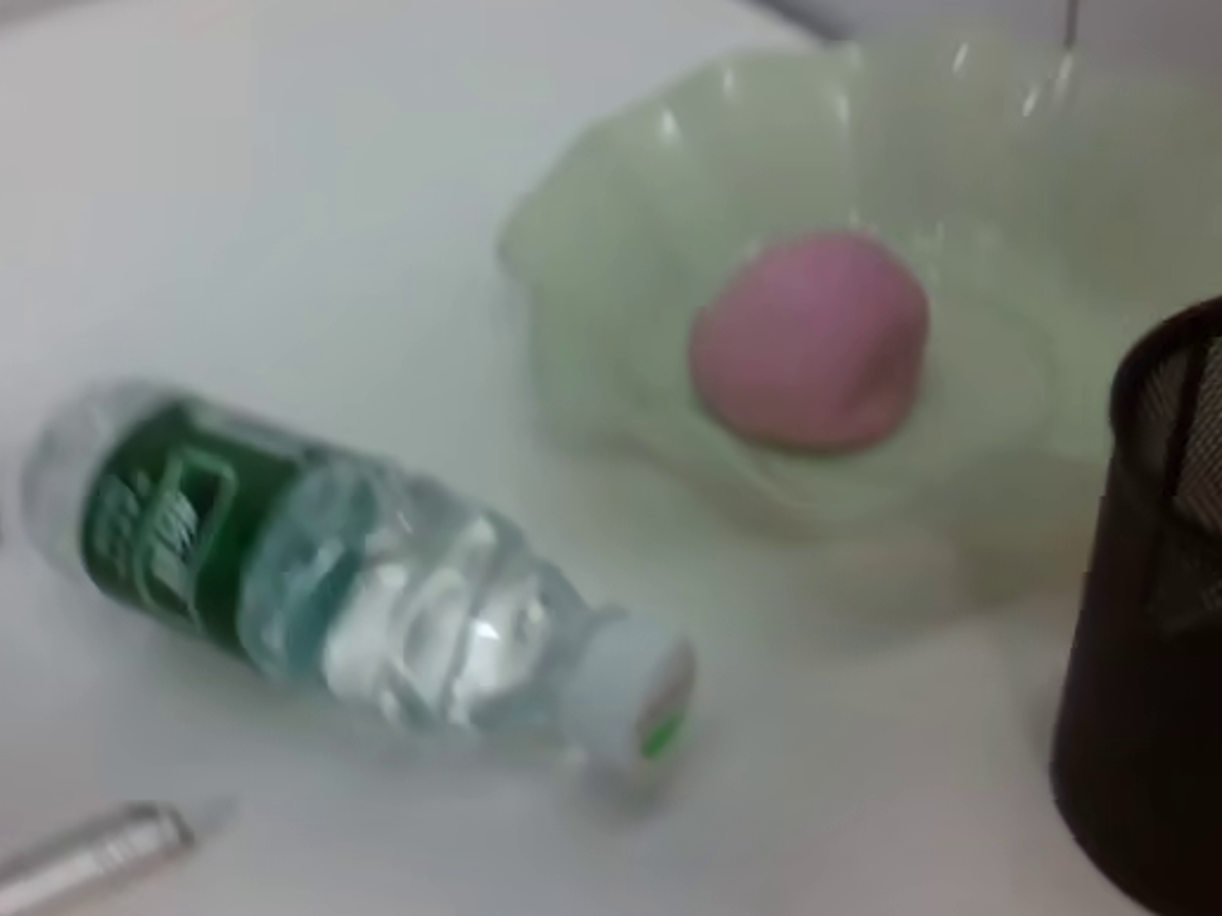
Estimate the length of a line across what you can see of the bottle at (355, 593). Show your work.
Real size: about 5.6 cm
Edges: (318, 691), (403, 467)
Size in the image = sqrt((403 - 318)^2 + (691 - 467)^2) = 240 px
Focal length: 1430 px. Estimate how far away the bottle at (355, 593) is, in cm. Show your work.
Distance = focal length * real size / size in the image = 1430 * 5.6 / 240 = 33.4 cm
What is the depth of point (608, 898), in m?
0.308
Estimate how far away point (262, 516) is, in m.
0.332
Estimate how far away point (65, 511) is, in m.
0.361
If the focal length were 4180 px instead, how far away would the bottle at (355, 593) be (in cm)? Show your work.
Distance = focal length * real size / size in the image = 4180 * 5.6 / 240 = 97.5 cm
